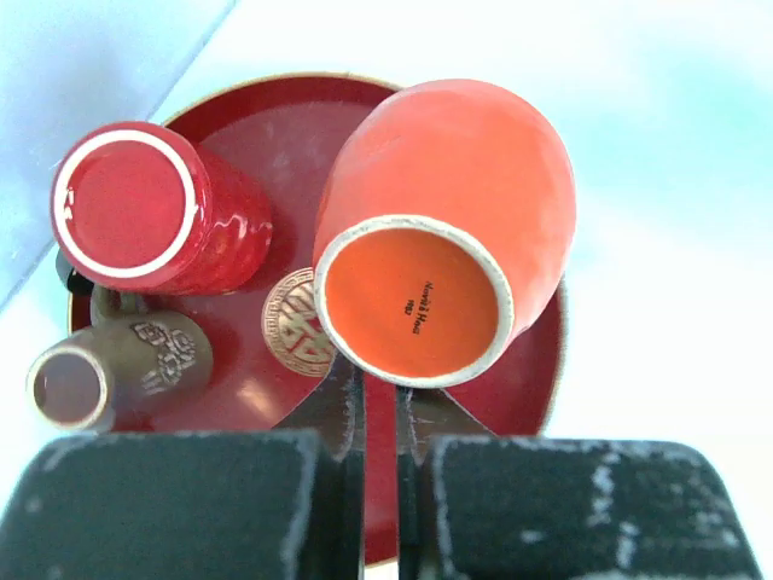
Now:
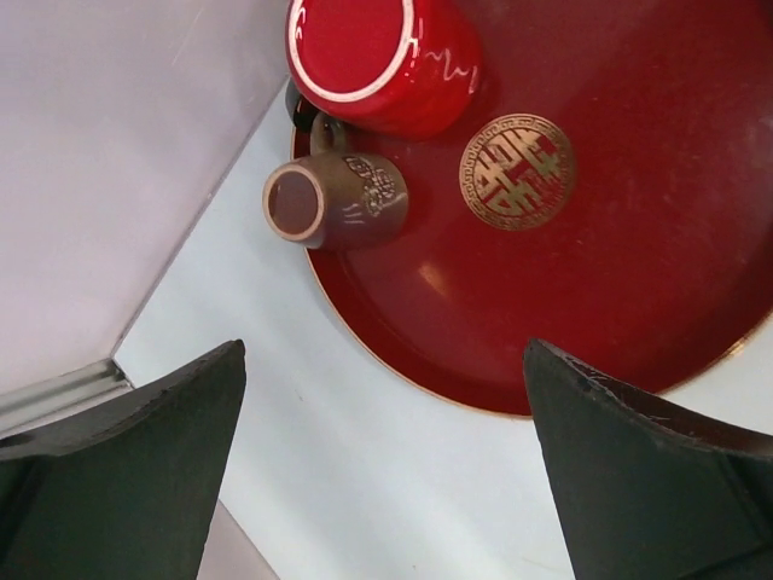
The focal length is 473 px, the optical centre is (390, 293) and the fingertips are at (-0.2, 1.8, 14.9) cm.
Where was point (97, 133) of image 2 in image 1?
out of view
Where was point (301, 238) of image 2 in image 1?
[81, 426]
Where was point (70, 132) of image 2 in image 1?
out of view
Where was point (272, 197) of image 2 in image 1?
[38, 384]
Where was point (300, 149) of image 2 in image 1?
[77, 316]
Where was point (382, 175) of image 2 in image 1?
[179, 338]
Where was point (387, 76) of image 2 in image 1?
[175, 247]
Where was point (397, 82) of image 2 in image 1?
[188, 252]
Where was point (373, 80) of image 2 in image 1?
[160, 253]
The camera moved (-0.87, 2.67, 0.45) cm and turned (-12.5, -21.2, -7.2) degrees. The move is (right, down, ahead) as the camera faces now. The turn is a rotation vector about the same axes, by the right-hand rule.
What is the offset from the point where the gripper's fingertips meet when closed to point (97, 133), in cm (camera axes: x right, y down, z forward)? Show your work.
In image 1: out of view, so can't triangulate
Estimated depth ≈ 28.3 cm
Right of the camera ≈ -17.8 cm
Down from the camera ≈ -9.7 cm
Offset = (right, down, depth) - fingertips = (-17.8, -9.7, 28.3) - (-0.2, 1.8, 14.9) = (-17.6, -11.5, 13.4) cm
If I closed now, would that point be between the fingertips? no
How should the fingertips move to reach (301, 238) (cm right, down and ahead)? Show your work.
In image 1: (81, 426)
Lens distortion: small
Without the rotation = (81, 426) rotated by (12.5, 21.2, 7.2) degrees = (289, 285)
Disparity in y = 285 - 238 = 47 px
Pixels from centre = 285 - 293 = -8 px
Depth = (focal length * move down - pixels from centre * move ahead) / disparity = (473 * 2.67 - (-8) * 0.45) / 47 = (1262.91 - (-3.6)) / 47 = 1266.51 / 47 = 26.9 cm
Right of the camera = (x - centre x) * depth / focal length = (301 - 390) * 26.9 / 473 = -5.1 cm
Down from the camera = (y - centre y) * depth / focal length = (238 - 293) * 26.9 / 473 = -3.1 cm
Offset = (right, down, depth) - fingertips = (-5.1, -3.1, 26.9) - (-0.2, 1.8, 14.9) = (-4.9, -4.9, 12.0) cm
If I closed now, would that point be between the fingertips? no
